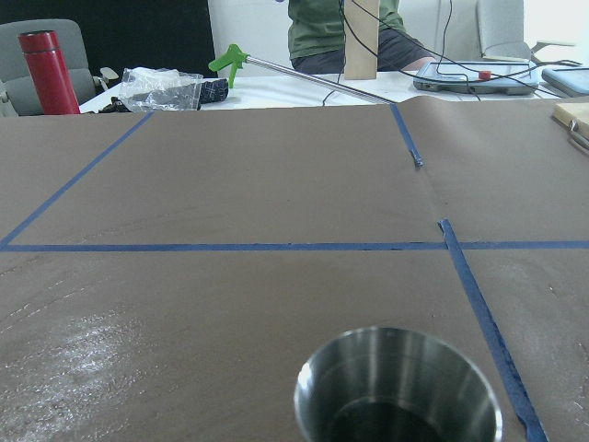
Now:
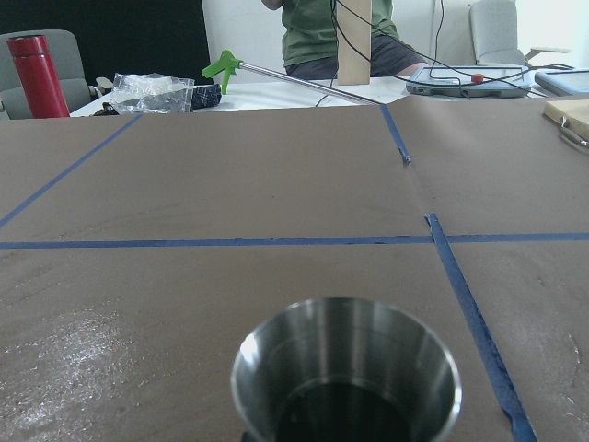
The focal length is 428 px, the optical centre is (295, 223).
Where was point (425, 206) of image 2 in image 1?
[438, 212]
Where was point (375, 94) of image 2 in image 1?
[383, 90]
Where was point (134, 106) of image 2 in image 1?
[144, 101]
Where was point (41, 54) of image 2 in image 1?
[52, 50]
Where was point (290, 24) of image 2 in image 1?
[296, 16]
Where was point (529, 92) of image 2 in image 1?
[536, 89]
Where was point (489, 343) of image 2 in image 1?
[503, 351]
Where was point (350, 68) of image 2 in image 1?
[357, 63]
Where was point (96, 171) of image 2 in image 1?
[112, 172]
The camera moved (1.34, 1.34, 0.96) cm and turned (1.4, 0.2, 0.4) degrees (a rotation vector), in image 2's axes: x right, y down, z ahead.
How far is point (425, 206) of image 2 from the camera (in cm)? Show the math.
In image 1: (438, 212)
Lens distortion: small
Corrected for the turn = (438, 212) rotated by (-1.4, -0.2, -0.4) degrees = (436, 221)
Shift in y = 221 - 206 = 15 px
Pixels from centre = 221 - 223 = -2 px
Depth = (focal length * move down - pixels from centre * move ahead) / shift = (428 * 1.34 - (-2) * 0.96) / 15 = (573.52 - (-1.92)) / 15 = 575.44 / 15 = 38.4 cm
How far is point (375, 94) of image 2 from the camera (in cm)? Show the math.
In image 1: (383, 90)
Lens distortion: small
Corrected for the turn = (383, 90) rotated by (-1.4, -0.2, -0.4) degrees = (380, 101)
Shift in y = 101 - 94 = 7 px, too small to triangulate
Depth by eye ≈ 115.3 cm
